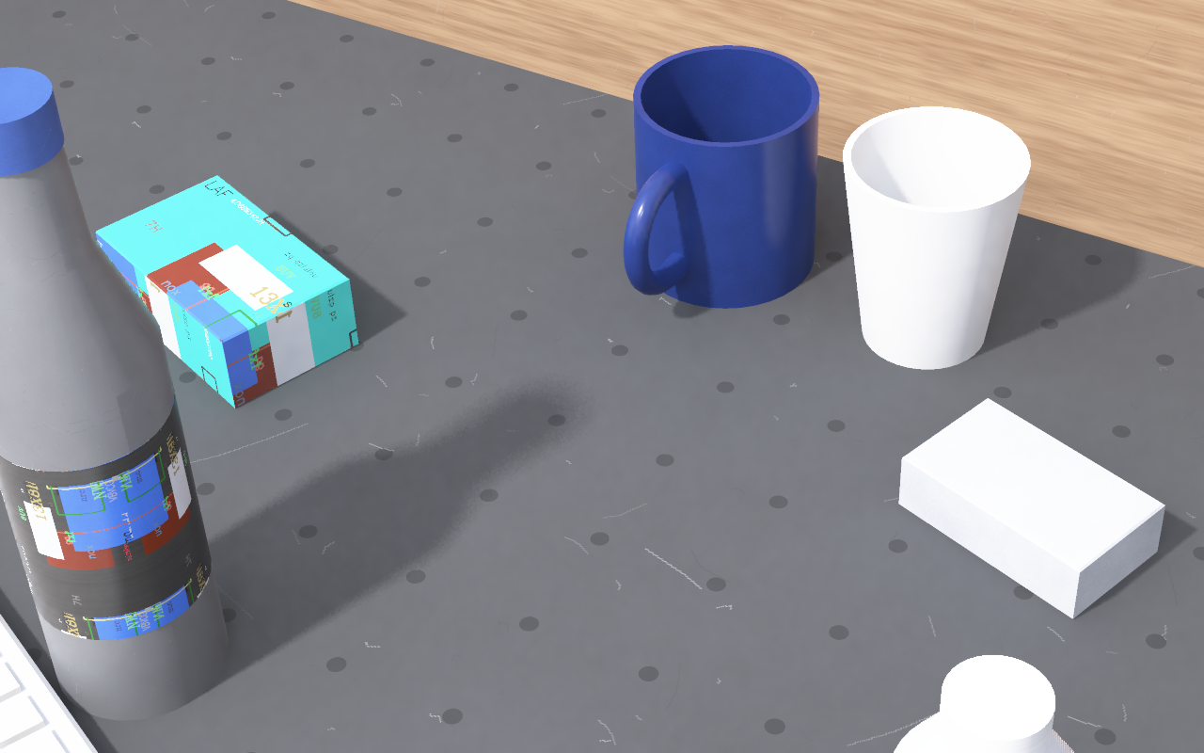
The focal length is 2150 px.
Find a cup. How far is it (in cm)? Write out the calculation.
Pixel: (931, 250)
Edges: (883, 358), (950, 108)
Apparent span = √((950 - 883)² + (358 - 108)²) = 259 px
Actual span ≈ 10.1 cm
Distance from the camera = focal length × actual span / apparent span = 2150 × 10.1 / 259 = 83.8 cm
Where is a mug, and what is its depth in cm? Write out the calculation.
Pixel: (721, 191)
Edges: (715, 306), (732, 45)
Apparent span = √((732 - 715)² + (306 - 45)²) = 262 px
Actual span ≈ 10.9 cm
Distance from the camera = focal length × actual span / apparent span = 2150 × 10.9 / 262 = 89.4 cm
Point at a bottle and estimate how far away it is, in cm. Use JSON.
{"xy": [94, 444], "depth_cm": 65.3}
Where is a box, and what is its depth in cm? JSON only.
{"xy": [232, 289], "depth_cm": 85.5}
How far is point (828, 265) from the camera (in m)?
0.910
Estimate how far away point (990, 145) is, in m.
0.840
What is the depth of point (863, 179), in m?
0.845
